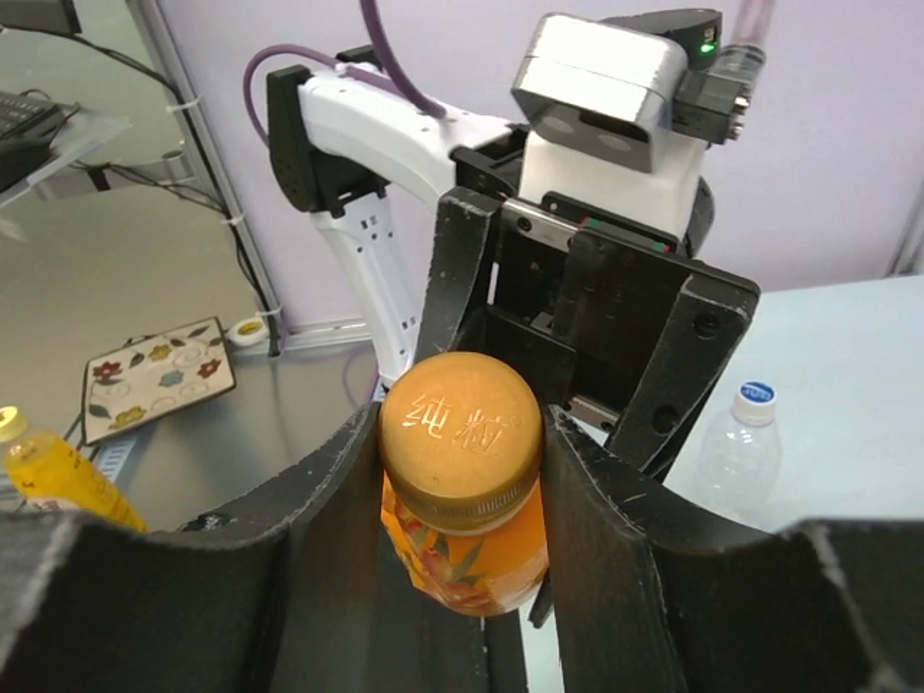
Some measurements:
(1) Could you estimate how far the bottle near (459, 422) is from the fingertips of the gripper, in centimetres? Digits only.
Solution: 2.2
